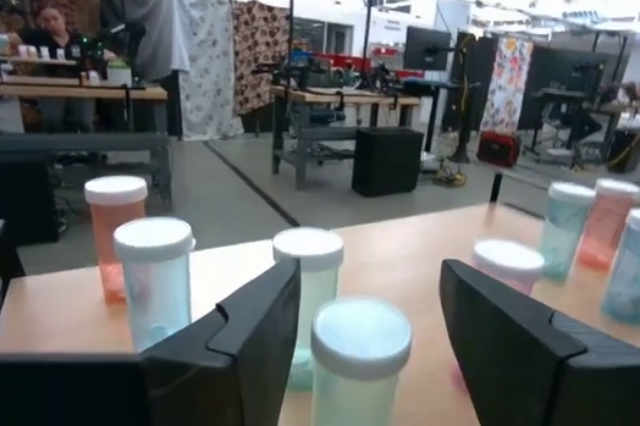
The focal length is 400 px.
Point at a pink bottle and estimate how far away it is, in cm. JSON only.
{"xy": [617, 194], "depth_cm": 25.3}
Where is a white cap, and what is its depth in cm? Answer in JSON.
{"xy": [362, 333], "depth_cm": 9.8}
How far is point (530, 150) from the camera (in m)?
4.92
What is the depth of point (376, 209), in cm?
307.8
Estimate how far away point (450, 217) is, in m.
0.36
